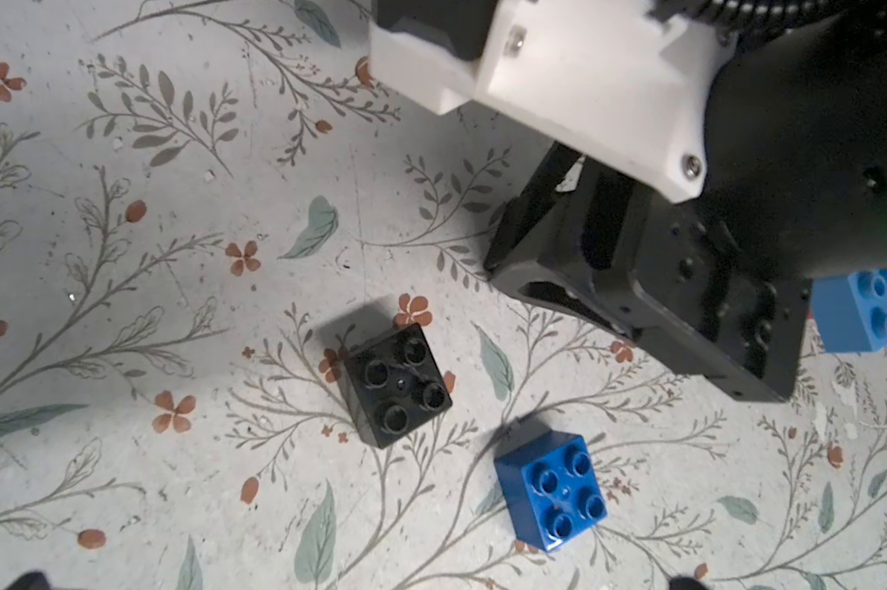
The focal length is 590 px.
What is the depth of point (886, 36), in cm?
11.4
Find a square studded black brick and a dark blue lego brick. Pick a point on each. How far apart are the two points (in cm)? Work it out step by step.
Square studded black brick: pixel (395, 375), depth ≈ 20.4 cm
Dark blue lego brick: pixel (545, 473), depth ≈ 21.9 cm
Gap across the image ≈ 6.8 cm
Depth gap = 21.9 − 20.4 = 1.5 cm
Straight-line distance = √(gap across the image² + depth gap²) = √(6.8² + 1.5²) = 7.0 cm
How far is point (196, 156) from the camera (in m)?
0.21
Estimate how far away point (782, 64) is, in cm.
13.2
